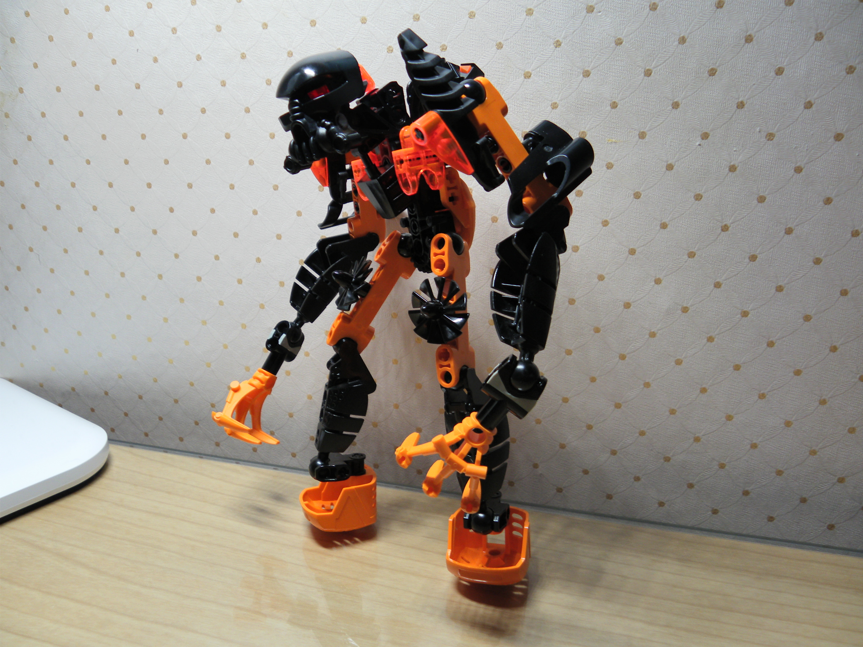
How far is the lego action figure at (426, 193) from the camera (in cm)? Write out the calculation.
Opposite edges: (419, 38), (321, 531)
Actual size: about 18.8 cm
Apparent size = sqrt((419 - 321)^2 + (531 - 38)^2) = 503 px
Focal length: about 650 px
Distance = focal length * actual size / apparent size = 650 * 18.8 / 503 = 24.3 cm
